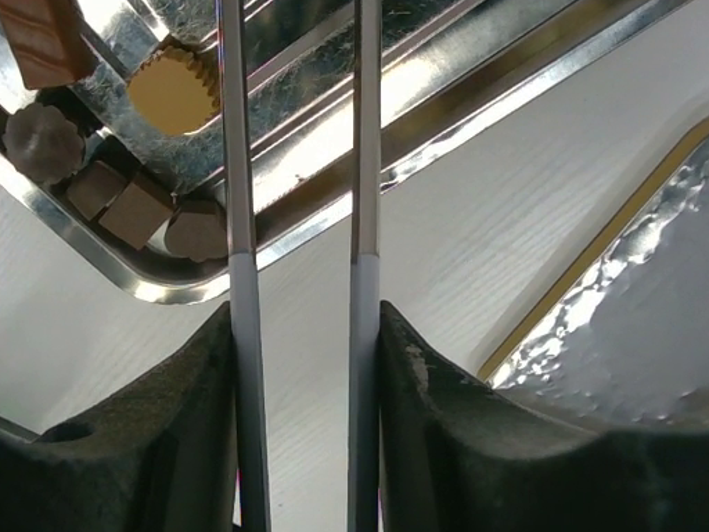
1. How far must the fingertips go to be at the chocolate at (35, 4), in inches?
About 5.4 in
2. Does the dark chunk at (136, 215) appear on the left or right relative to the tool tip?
Left
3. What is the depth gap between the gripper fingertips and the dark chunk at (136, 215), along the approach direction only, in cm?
About 7.6 cm
